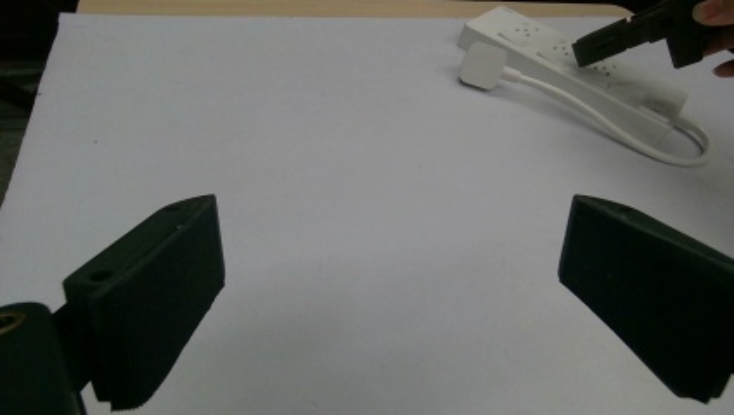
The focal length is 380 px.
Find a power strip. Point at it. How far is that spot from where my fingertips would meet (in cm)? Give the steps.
Where the fingertips would meet: pixel (400, 214), depth: about 11.2 cm
Power strip: pixel (641, 102), depth: about 33.9 cm
Forward = object depth - fingertip depth = 33.9 - 11.2 = 22.7 cm
Right of the fingertips: about 24.0 cm
Down from the fingertips: about -9.8 cm
Straight-line distance = sqrt(forward^2 + right^2 + down^2) = sqrt(22.7^2 + 24.0^2 + (-9.8)^2) = 34.5 cm
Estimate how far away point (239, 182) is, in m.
0.235
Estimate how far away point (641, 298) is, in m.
0.078
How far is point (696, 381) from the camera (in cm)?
6.8
